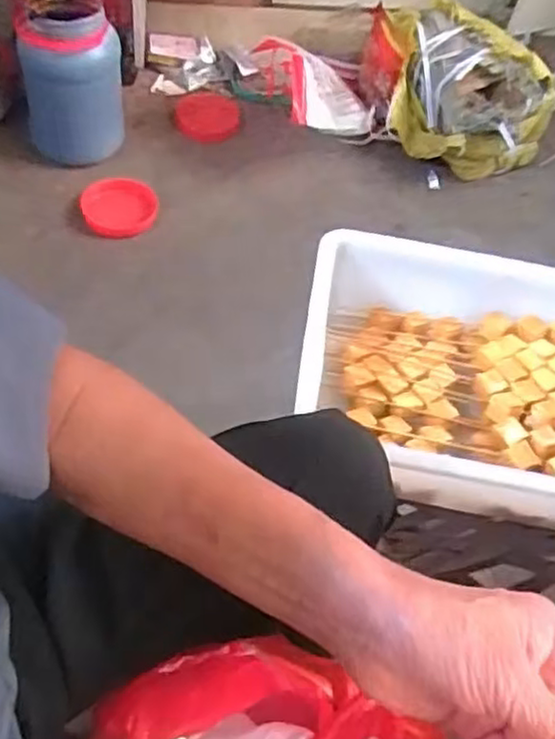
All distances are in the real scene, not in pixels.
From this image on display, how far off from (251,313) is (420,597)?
2.629 feet

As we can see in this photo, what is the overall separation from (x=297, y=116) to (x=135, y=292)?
41.0cm

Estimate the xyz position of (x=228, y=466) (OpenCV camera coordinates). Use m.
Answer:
(-0.026, 0.051, 0.366)

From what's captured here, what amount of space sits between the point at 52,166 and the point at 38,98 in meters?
0.120

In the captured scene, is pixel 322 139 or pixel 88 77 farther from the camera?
pixel 322 139

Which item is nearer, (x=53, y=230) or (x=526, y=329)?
(x=526, y=329)

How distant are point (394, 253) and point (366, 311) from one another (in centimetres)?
7.4

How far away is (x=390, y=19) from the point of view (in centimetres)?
142.8

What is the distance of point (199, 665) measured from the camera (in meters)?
0.539

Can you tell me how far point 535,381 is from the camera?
73.3 cm

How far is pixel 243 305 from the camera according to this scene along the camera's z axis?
110.1cm

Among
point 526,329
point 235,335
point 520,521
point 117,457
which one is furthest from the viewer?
point 235,335

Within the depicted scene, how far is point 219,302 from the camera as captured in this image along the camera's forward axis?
3.629 feet

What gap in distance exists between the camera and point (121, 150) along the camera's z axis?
49.03 inches

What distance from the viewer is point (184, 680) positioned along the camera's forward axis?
52.2 cm

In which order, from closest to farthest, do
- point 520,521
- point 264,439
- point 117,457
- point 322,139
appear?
point 117,457 < point 264,439 < point 520,521 < point 322,139

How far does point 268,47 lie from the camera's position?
120.8 centimetres

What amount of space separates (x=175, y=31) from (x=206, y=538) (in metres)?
1.371

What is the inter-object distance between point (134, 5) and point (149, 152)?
0.267 m

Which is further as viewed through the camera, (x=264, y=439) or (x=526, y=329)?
(x=526, y=329)

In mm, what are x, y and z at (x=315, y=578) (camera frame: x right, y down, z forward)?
(17, 98, 330)

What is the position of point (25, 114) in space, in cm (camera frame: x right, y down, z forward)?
(-44.8, -45.4, 119.9)

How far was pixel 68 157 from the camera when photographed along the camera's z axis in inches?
49.17
